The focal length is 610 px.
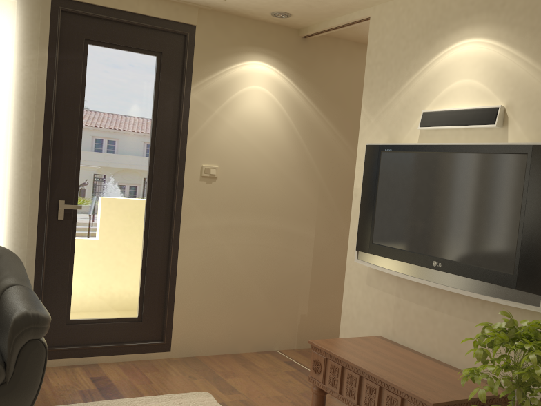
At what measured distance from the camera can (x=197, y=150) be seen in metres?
4.54

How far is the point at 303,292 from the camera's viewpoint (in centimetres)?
512

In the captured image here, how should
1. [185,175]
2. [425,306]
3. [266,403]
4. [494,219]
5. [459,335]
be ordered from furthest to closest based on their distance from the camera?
[185,175] > [266,403] > [425,306] > [459,335] > [494,219]

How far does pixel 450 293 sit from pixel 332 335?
2104 mm

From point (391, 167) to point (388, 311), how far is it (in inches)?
34.9

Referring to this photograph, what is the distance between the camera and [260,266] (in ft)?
16.0

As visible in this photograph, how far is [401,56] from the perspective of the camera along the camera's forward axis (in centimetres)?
382

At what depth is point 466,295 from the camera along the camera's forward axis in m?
3.13

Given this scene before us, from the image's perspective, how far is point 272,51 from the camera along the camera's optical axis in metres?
4.78

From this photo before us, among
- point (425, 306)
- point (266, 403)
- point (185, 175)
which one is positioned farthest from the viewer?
point (185, 175)

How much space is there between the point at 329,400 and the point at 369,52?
91.1 inches

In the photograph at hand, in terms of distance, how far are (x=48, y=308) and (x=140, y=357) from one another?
2.51 ft

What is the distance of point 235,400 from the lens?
3.83m

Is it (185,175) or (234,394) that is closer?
(234,394)

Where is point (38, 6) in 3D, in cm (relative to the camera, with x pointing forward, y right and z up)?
(391, -148, 125)

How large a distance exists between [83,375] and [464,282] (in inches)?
99.2

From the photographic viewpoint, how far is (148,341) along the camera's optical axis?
449cm

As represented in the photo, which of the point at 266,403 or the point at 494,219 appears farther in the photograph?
the point at 266,403

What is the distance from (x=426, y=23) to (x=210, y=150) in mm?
1791

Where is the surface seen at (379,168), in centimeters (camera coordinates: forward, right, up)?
(376, 67, 21)

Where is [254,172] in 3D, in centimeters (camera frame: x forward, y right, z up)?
(480, -12, 24)

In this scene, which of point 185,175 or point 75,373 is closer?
point 75,373

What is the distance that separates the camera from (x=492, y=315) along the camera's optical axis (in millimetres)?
3110
